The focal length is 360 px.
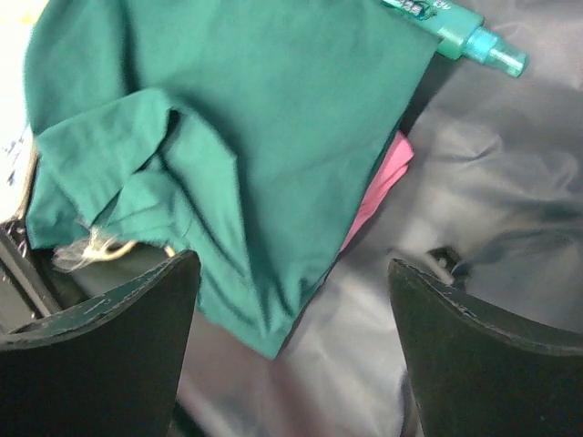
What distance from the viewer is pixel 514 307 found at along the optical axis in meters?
0.229

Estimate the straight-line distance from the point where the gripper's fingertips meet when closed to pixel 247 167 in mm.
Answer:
109

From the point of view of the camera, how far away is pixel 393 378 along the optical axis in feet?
0.848

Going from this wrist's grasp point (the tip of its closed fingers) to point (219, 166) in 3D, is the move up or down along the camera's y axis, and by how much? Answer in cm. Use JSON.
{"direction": "up", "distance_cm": 5.6}

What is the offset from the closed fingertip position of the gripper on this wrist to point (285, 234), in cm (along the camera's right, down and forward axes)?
(-0.5, -1.1, 9.7)

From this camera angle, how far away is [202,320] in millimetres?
300

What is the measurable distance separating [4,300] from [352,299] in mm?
505

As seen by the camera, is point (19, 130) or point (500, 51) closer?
point (500, 51)

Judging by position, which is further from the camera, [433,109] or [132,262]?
[132,262]

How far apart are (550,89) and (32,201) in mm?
406

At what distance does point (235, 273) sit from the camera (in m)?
0.259

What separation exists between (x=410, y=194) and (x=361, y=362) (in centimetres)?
13.6

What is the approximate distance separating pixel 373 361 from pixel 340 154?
0.156 meters

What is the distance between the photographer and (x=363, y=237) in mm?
294

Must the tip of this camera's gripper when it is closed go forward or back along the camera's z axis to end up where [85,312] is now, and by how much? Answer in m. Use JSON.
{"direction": "back", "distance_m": 0.059}

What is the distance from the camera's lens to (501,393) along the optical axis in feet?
0.223

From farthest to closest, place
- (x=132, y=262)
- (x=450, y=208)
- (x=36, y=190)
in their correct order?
1. (x=132, y=262)
2. (x=36, y=190)
3. (x=450, y=208)

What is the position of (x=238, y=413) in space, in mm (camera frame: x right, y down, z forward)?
(-40, 135, 249)

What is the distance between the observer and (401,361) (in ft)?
0.841

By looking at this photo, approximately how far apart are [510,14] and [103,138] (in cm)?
30.3

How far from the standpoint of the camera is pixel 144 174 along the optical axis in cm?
25.6

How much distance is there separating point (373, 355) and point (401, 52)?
0.687 ft

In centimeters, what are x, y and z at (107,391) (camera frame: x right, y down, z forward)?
(-4.2, 3.7, 7.8)

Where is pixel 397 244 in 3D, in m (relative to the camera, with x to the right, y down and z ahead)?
(0.081, 0.017, 0.283)

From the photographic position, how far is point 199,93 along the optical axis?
0.240 m

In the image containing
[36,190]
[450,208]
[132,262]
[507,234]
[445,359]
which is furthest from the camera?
[132,262]

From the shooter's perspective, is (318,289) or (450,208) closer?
(450,208)
